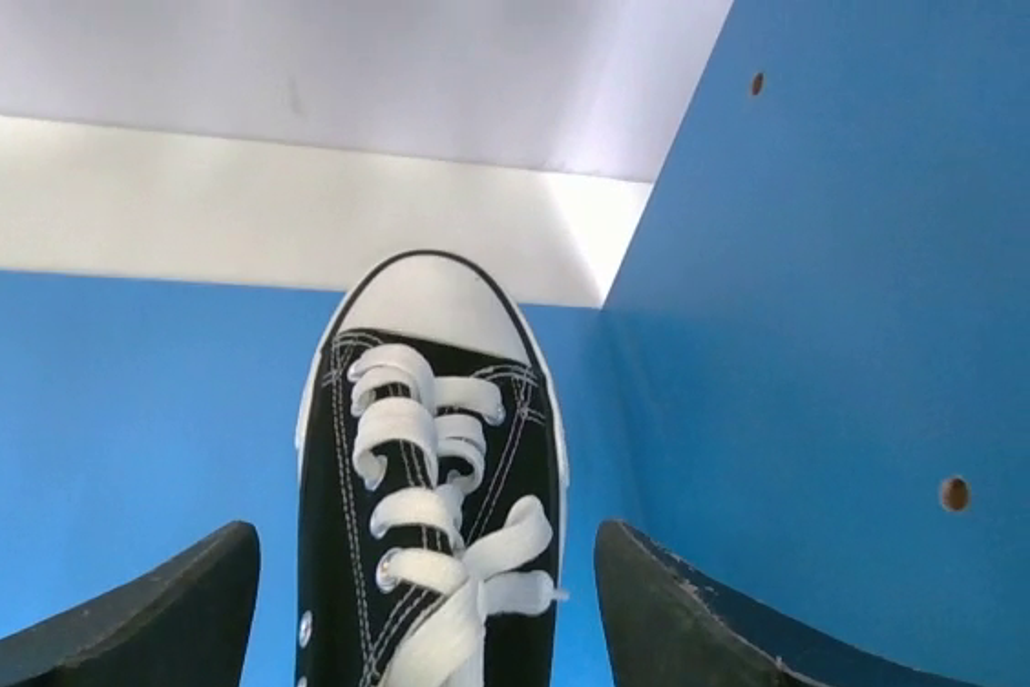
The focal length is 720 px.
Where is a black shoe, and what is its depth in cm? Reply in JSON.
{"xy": [431, 516], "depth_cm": 16.0}
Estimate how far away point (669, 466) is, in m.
0.235
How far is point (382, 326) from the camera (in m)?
0.235
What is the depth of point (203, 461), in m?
0.247
